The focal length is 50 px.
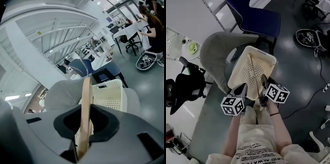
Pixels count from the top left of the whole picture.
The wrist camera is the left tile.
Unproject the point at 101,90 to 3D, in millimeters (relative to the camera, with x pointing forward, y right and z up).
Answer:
(306, 124, -58)

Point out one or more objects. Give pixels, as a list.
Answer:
- slim tan wooden hanger (86, 94)

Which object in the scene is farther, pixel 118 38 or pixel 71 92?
pixel 118 38

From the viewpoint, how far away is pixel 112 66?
1.842 ft

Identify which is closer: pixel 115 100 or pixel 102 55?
pixel 115 100

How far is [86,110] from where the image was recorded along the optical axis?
80 millimetres

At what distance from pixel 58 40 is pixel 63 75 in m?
1.174

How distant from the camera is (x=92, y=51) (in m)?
1.067

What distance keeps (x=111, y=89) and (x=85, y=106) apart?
23.2 centimetres

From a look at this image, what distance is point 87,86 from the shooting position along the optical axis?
0.095 m

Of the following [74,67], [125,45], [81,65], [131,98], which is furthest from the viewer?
[125,45]

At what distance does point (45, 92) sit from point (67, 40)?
4.924 m

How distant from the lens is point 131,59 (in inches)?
32.14

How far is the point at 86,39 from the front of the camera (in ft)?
4.204

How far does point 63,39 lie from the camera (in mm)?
1157

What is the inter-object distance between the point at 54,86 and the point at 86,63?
1.931 feet

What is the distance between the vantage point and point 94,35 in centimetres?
133.4

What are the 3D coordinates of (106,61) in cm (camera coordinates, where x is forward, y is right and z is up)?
(228.9, 126.6, 108.6)
